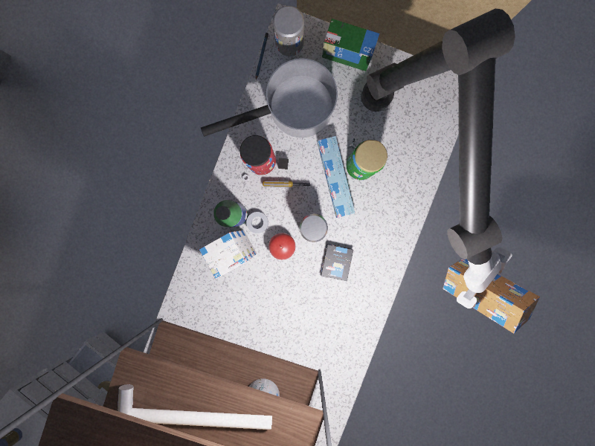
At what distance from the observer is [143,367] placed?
2.524 ft

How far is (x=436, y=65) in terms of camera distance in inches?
23.25

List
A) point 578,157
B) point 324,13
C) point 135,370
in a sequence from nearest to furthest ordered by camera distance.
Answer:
point 135,370 < point 324,13 < point 578,157

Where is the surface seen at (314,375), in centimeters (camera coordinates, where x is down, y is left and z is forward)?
(39.6, -4.3, 97.9)

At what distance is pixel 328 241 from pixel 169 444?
582 mm

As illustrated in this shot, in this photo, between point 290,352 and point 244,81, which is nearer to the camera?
point 290,352

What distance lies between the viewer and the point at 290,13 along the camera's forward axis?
0.879m

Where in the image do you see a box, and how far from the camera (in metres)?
(495,298), 0.816 metres

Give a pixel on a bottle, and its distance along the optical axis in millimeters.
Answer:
(230, 213), 827 millimeters

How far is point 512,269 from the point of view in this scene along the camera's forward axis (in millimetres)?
1702

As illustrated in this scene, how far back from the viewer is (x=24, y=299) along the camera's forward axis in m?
1.715

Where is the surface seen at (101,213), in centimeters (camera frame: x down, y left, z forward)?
(-4.2, 88.9, 171.2)

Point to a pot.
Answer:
(292, 100)

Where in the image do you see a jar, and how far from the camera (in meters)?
(258, 154), 0.845 meters

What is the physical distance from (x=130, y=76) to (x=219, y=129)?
1105 mm

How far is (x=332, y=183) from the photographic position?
3.119 ft

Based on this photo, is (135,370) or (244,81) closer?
(135,370)

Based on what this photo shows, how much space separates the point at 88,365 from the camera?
1606mm

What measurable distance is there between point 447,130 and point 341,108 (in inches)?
11.20

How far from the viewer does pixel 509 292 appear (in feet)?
2.685

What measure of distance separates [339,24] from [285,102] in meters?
0.224
